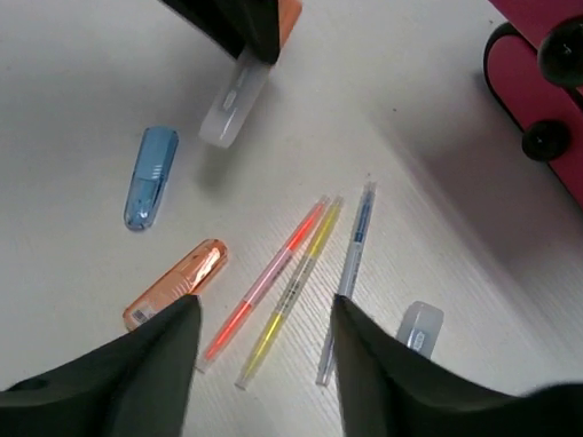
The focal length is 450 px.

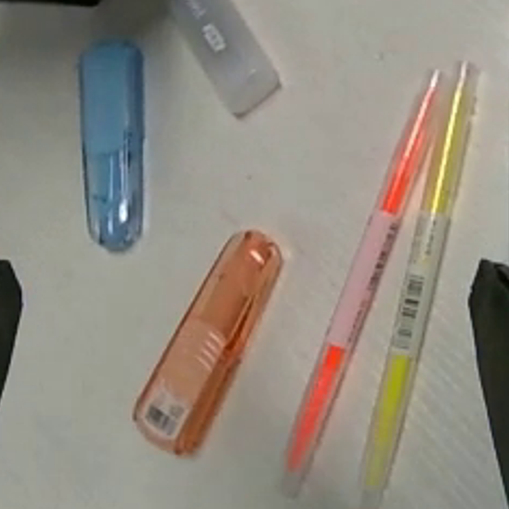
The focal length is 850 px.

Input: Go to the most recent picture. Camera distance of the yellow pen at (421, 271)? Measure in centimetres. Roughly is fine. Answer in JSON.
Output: {"estimate_cm": 28}
